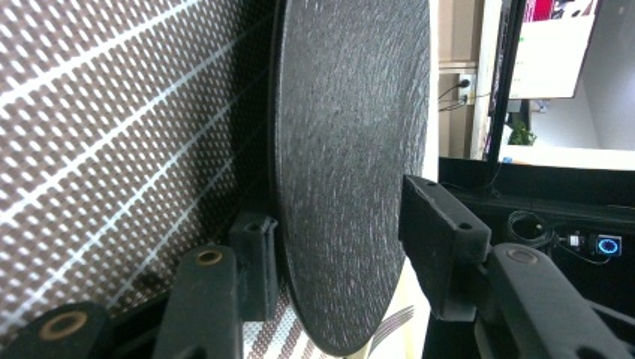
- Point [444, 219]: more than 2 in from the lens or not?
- yes
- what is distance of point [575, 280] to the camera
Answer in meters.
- Estimated at 1.280 m.
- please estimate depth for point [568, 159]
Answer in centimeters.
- Close to 165.5 cm.
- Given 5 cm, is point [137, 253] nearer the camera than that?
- no
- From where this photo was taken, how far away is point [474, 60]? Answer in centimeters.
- About 137.7 cm.
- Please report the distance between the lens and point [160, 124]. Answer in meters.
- Maybe 0.070 m.
